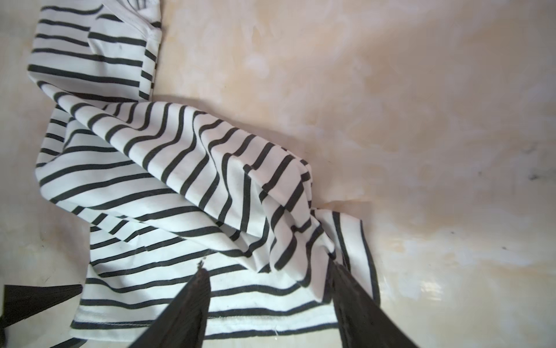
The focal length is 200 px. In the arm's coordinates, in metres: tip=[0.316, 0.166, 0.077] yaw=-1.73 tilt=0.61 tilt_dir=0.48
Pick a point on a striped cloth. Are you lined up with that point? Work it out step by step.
Striped cloth: pixel (184, 191)
Spot straight below the gripper: (285, 253)
Gap right in the image: about -0.087 m
Gap up in the image: about 0.032 m
Image right, in the arm's axes = (cos(yaw), sin(yaw)) = (cos(-1.73), sin(-1.73)) = (-0.159, -0.987)
Image up, in the arm's axes = (-sin(yaw), cos(yaw)) = (0.987, -0.159)
Move = gap right * image right + gap up * image up = -0.087 * (-0.159, -0.987) + 0.032 * (0.987, -0.159) = (0.045, 0.081) m
New position = tip + move = (0.316, 0.166) + (0.045, 0.081) = (0.361, 0.247) m
Distance to move = sqrt(0.045^2 + 0.081^2) = 0.093 m
Lined up (within 0.02 m)? 0.093 >= 0.02, so no
